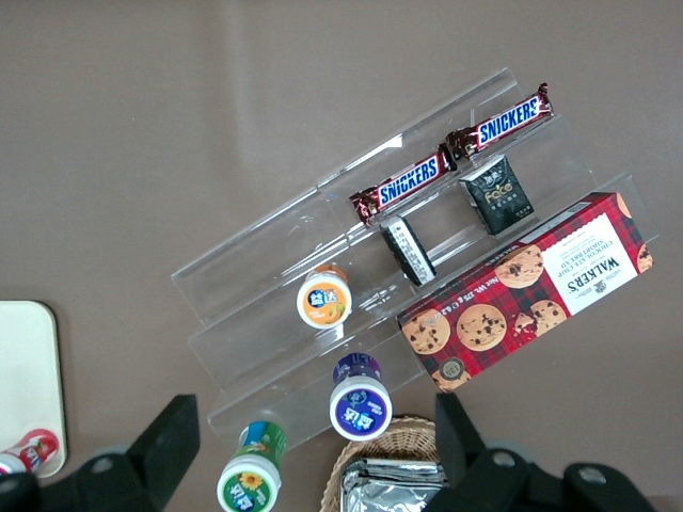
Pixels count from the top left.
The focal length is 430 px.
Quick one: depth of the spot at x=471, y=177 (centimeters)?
44.6 centimeters

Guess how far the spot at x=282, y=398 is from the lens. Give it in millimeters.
485 millimeters

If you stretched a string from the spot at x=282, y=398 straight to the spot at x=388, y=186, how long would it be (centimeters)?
26.8 centimeters

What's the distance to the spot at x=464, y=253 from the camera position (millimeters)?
574 millimeters

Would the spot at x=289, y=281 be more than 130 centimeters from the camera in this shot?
no

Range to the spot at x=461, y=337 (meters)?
0.409 meters

